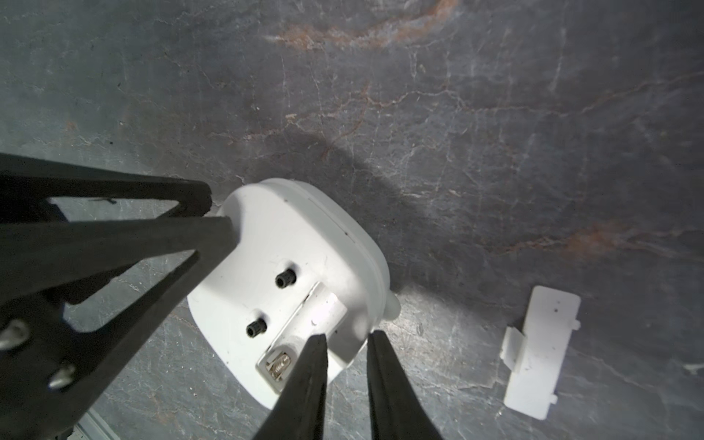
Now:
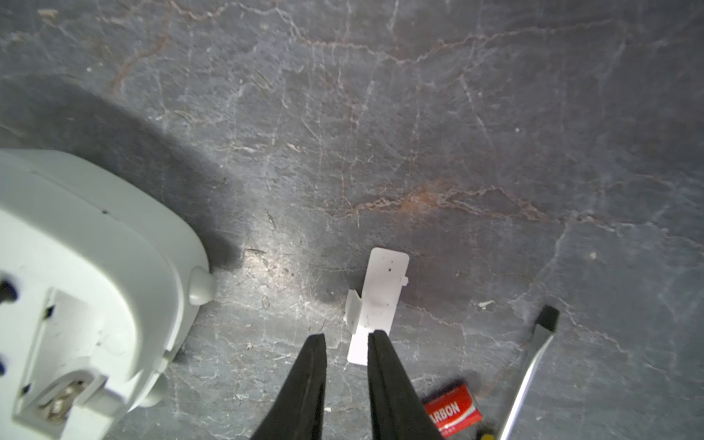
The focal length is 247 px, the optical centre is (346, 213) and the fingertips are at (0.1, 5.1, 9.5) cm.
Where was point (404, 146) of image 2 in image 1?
[570, 187]
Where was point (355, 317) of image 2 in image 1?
[517, 357]
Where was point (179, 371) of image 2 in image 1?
[337, 381]
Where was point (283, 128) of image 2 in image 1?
[447, 177]
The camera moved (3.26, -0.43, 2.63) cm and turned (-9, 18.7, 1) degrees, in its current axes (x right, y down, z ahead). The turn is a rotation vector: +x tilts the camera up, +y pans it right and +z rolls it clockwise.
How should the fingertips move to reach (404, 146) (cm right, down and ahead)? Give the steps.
In image 1: (570, 187)
Lens distortion: small
Corrected for the turn = (570, 187) rotated by (9, -18.7, -1) degrees = (456, 153)
Disparity in x = 456 - 404 = 52 px
Pixels from centre = 456 - 346 = 110 px
Depth = (focal length * move right - pixels from centre * move ahead) / disparity = (247 * 3.26 - 110 * 2.63) / 52 = (805.22 - 289.3) / 52 = 515.92 / 52 = 9.9 cm
Right of the camera ≈ 2.3 cm
Down from the camera ≈ -2.5 cm
From the fingertips = (right, down, depth) - fingertips = (2.3, -2.5, 9.9) - (0.1, 5.1, 9.5) = (2.2, -7.6, 0.4) cm
Between the fingers? no
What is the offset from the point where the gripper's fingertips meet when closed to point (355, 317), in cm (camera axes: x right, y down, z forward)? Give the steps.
In image 1: (517, 357)
Lens distortion: small
Corrected for the turn = (517, 357) rotated by (9, -18.7, -1) degrees = (411, 291)
Disparity in x = 411 - 355 = 56 px
Pixels from centre = 411 - 346 = 65 px
Depth = (focal length * move right - pixels from centre * move ahead) / disparity = (247 * 3.26 - 65 * 2.63) / 56 = (805.22 - 170.95) / 56 = 634.27 / 56 = 11.3 cm
Right of the camera ≈ 0.4 cm
Down from the camera ≈ 4.5 cm
From the fingertips = (right, down, depth) - fingertips = (0.4, 4.5, 11.3) - (0.1, 5.1, 9.5) = (0.3, -0.6, 1.8) cm
Between the fingers? no
